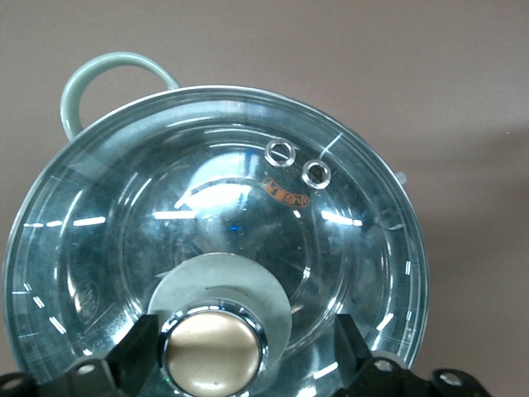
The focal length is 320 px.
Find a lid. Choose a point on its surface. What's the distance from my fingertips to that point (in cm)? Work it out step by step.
Where the fingertips would meet: at (247, 323), depth ≈ 16.4 cm
Lid: at (188, 174), depth ≈ 19.9 cm
Forward = object depth − fingertip depth = 19.9 − 16.4 = 3.5 cm
Right of the fingertips ≈ -3.9 cm
Down from the fingertips ≈ -8.0 cm
Straight-line distance = √(forward² + right² + down²) = √(3.5² + (-3.9)² + (-8.0)²) = 9.6 cm
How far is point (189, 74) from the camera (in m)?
0.300
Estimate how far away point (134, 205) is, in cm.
20.2
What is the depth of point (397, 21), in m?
0.304
